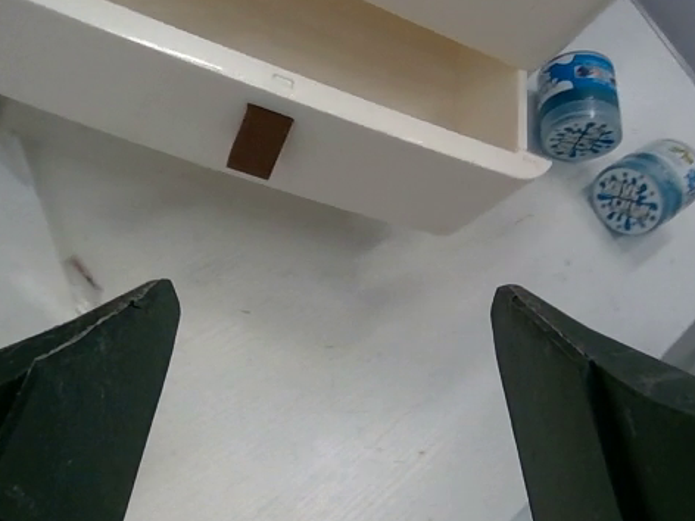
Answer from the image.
How far from the camera would you say the spot at (547, 323) is?
A: 23.2 centimetres
B: 11.1 centimetres
C: 48.6 centimetres
B
camera to the spot at (438, 227) distance pls
A: 68.4 centimetres
B: 31.7 centimetres
B
From the camera, how far is the spot at (24, 380)?
A: 14.1 centimetres
B: 8.5 centimetres
B
If I drew a straight line from the spot at (398, 134) to the spot at (253, 520), how long would it be?
A: 21.7 centimetres
B: 46.4 centimetres
A
What's the camera's distance to the spot at (398, 134)?
A: 25.0 centimetres
B: 14.6 centimetres
A
Find the distance between the spot at (253, 520) and the camera.
A: 31.6 centimetres
B: 51.9 centimetres
A
If you measured straight from the spot at (24, 380) to the spot at (65, 314) with a ruler, what would you get?
A: 24.0 centimetres
B: 46.0 centimetres
A
